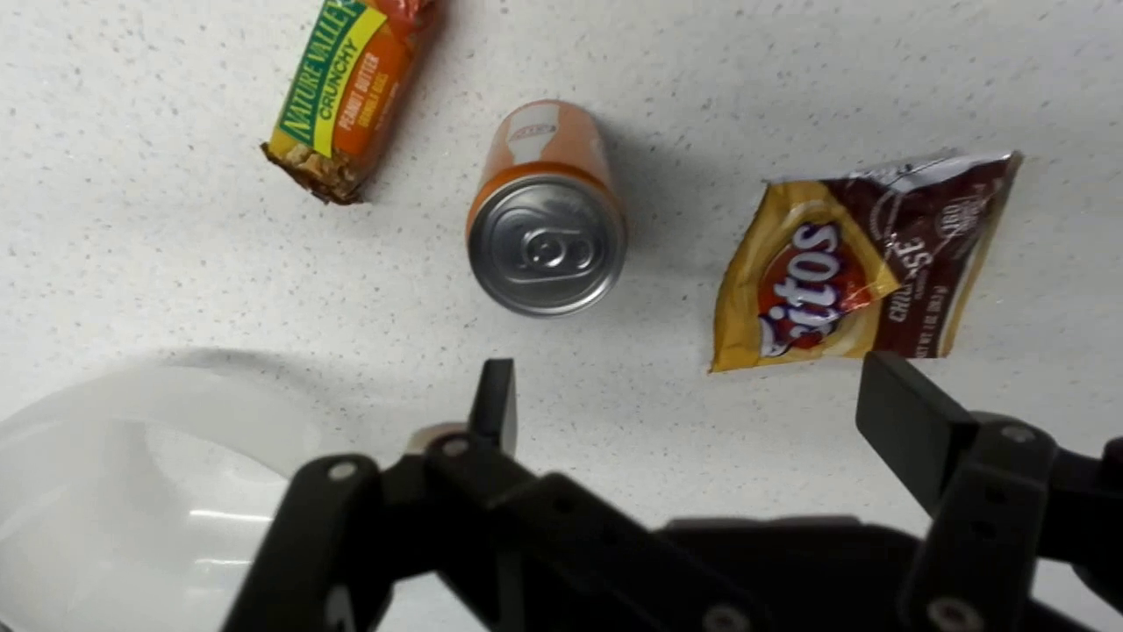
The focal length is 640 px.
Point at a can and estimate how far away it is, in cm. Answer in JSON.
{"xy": [547, 222], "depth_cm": 19.8}
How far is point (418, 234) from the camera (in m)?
0.326
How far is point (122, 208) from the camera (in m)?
0.316
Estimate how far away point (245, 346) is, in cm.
35.8
